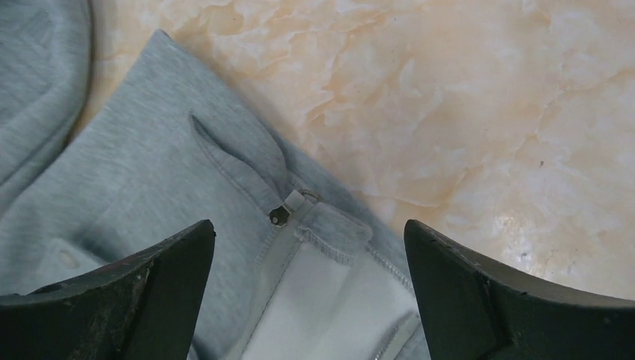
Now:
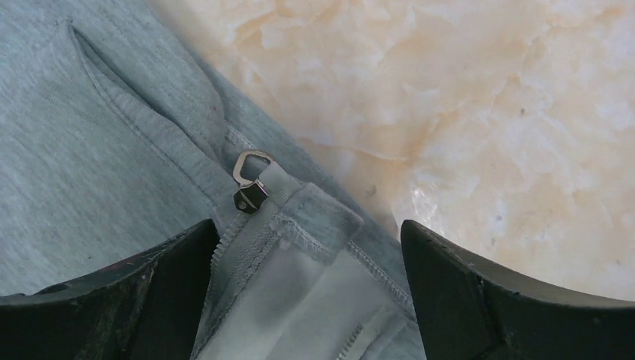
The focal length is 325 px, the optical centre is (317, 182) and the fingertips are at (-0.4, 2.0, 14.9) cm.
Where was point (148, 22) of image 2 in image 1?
[237, 108]
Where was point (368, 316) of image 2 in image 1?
[402, 319]
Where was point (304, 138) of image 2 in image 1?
[356, 190]
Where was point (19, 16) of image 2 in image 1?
[164, 113]
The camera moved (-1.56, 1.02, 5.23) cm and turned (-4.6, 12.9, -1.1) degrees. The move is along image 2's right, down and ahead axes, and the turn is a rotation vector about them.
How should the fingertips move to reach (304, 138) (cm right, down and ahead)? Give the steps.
Match in image 1: (356, 190)
Lens distortion: small
Without the rotation = (356, 190) rotated by (4.6, -12.9, 1.1) degrees = (283, 164)
Disparity in y = 164 − 138 = 26 px
Pixels from centre = 164 − 182 = -18 px
Depth = (focal length × move down − pixels from centre × move ahead) / disparity = (325 × 1.02 − (-18) × 5.23) / 26 = (331.5 − (-94.14)) / 26 = 425.64 / 26 = 16.4 cm
Right of the camera = (x − centre x) × depth / focal length = (304 − 317) × 16.4 / 325 = -0.7 cm
Down from the camera = (y − centre y) × depth / focal length = (138 − 182) × 16.4 / 325 = -2.2 cm
From the fingertips = (right, down, depth) − fingertips = (-0.7, -2.2, 16.4) − (-0.4, 2.0, 14.9) = (-0.3, -4.2, 1.5) cm
If I closed now, would that point be between the fingertips? no
